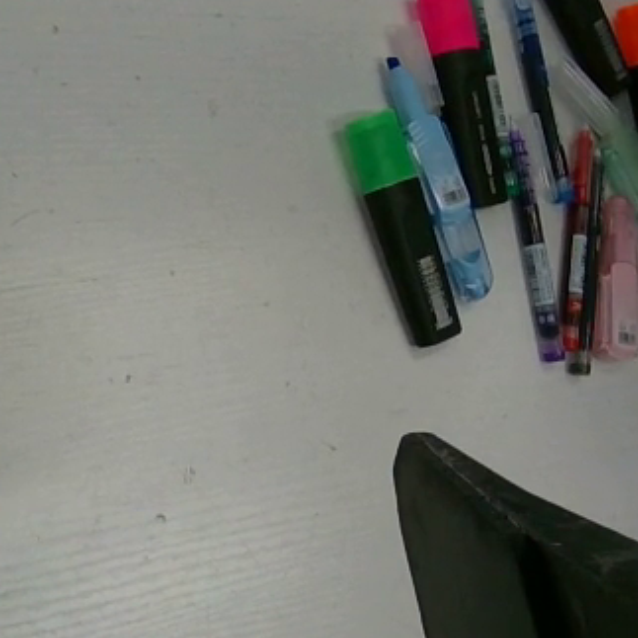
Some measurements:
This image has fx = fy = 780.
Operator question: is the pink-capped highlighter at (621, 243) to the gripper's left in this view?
No

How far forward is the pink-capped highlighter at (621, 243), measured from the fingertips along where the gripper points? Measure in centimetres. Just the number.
21.5

